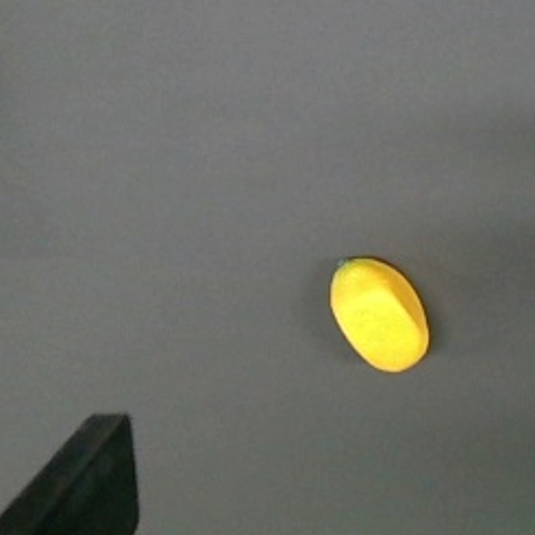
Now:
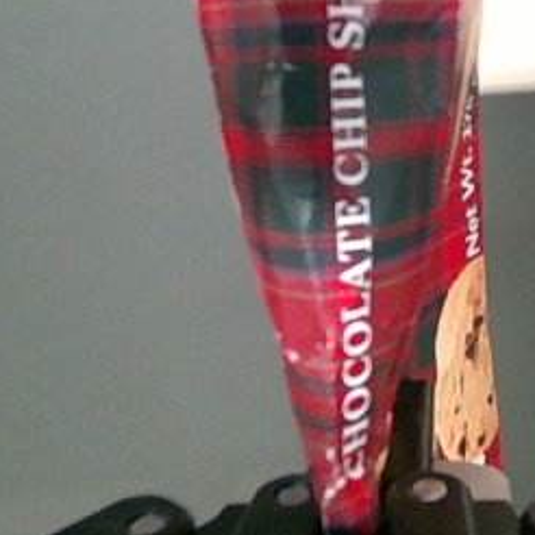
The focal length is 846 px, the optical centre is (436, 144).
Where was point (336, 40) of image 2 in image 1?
out of view
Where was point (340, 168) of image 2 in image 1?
out of view
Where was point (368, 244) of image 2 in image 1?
out of view
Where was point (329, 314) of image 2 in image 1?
out of view
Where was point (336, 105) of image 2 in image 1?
out of view
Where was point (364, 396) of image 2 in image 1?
moved
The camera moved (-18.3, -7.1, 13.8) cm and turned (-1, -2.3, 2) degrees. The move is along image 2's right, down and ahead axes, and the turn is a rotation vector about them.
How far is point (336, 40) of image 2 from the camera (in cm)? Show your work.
Match in image 1: out of view, so can't triangulate
Estimated depth ≈ 8.6 cm
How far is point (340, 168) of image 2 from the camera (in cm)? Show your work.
Match in image 1: out of view, so can't triangulate
Estimated depth ≈ 8.9 cm
